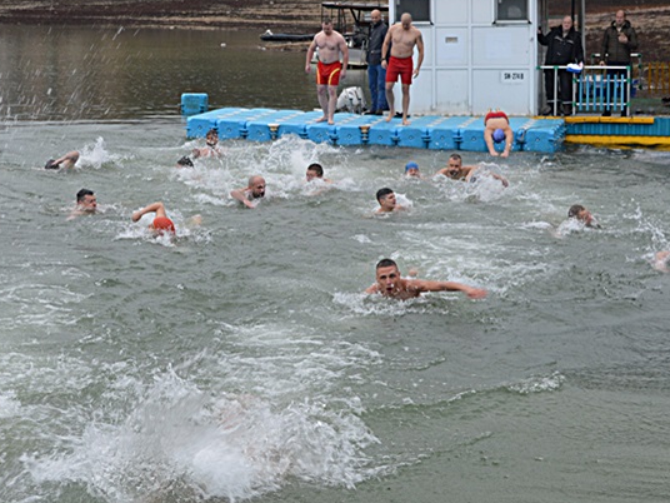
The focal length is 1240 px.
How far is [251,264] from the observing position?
14.5m

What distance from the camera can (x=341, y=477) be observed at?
29.2 ft

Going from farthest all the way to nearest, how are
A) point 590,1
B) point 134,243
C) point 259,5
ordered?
point 259,5, point 590,1, point 134,243

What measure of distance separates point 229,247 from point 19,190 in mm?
5088

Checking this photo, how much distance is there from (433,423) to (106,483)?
2.68 m

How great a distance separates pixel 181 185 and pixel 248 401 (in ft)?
30.9

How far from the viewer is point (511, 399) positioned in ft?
34.2

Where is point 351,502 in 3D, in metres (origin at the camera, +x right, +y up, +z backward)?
(0.11, -1.71, -8.55)

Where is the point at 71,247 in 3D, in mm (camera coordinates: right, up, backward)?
(-3263, 52, -15236)

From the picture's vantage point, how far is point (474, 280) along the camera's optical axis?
44.9 ft

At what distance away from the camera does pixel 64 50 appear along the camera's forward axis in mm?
48414

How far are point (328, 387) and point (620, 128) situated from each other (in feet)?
44.4

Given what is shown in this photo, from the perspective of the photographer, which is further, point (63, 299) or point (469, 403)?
point (63, 299)

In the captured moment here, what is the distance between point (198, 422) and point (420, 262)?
5.45 meters

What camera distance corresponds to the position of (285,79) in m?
36.6

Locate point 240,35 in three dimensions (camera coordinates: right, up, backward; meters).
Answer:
(-4.17, 9.55, -54.73)

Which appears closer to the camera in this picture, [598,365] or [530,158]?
[598,365]

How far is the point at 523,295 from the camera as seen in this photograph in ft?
43.4

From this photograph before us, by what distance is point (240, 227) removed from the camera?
1629cm

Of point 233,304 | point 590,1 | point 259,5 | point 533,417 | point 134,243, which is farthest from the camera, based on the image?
point 259,5

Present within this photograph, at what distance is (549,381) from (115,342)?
398cm

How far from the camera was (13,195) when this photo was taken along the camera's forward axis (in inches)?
724

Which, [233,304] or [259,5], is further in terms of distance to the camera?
[259,5]
